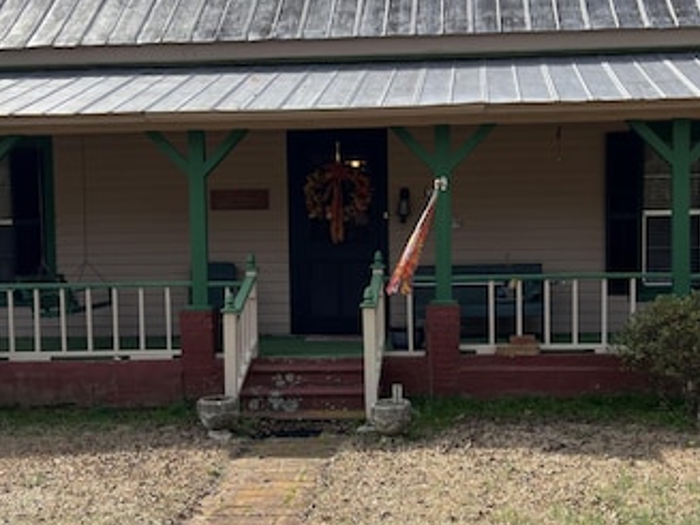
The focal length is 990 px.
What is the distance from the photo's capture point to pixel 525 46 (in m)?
11.2

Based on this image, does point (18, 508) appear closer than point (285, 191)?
Yes

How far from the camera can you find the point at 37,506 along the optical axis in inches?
263

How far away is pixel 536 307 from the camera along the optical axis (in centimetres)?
1040

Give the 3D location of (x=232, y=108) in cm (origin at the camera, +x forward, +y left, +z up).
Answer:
(935, 110, 144)

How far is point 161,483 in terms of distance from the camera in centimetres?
725

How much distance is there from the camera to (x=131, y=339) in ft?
37.9

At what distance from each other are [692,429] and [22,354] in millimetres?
6438

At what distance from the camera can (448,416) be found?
8936 millimetres

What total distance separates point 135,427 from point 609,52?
6537 mm

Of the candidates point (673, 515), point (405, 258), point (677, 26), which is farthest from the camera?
point (677, 26)

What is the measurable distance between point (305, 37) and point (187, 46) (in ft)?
4.52

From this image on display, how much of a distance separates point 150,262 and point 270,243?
1.46 metres

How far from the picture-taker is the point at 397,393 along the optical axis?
339 inches

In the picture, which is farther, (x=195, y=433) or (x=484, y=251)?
(x=484, y=251)

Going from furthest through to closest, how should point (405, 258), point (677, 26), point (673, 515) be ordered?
point (677, 26), point (405, 258), point (673, 515)

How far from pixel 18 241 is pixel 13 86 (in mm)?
1901

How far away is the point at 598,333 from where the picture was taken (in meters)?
11.1

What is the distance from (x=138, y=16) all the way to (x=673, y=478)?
8.51 meters

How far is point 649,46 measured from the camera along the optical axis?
36.3 ft

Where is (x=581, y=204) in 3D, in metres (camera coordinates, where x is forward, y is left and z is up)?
(11.27, -2.64, 0.66)

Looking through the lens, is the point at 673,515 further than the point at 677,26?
No

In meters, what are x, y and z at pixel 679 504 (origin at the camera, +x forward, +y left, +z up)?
(6.19, -2.09, -1.53)
